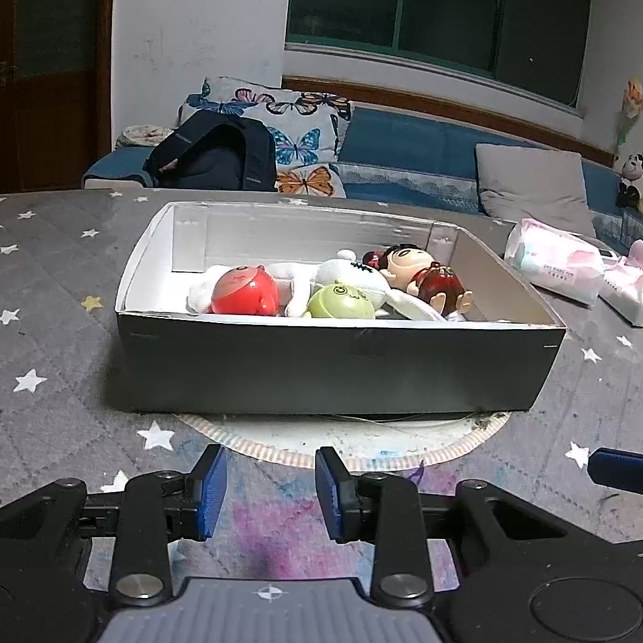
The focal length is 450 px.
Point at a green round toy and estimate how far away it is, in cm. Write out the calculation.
Location: (341, 303)
Endpoints: (308, 301), (370, 301)
Size in the image = 370 - 308 = 62 px
Real size: about 4.1 cm
Distance = focal length * real size / size in the image = 450 * 4.1 / 62 = 29.8 cm
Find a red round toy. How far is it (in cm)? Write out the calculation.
Location: (243, 291)
Endpoints: (214, 289), (278, 291)
Size in the image = sqrt((278 - 214)^2 + (291 - 289)^2) = 64 px
Real size: about 4.4 cm
Distance = focal length * real size / size in the image = 450 * 4.4 / 64 = 30.9 cm
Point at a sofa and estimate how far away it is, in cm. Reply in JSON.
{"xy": [422, 149], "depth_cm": 179.6}
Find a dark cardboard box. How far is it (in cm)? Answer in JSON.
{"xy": [329, 368], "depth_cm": 24.8}
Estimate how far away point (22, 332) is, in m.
0.321
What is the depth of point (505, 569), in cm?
5.9
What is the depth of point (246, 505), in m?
0.219
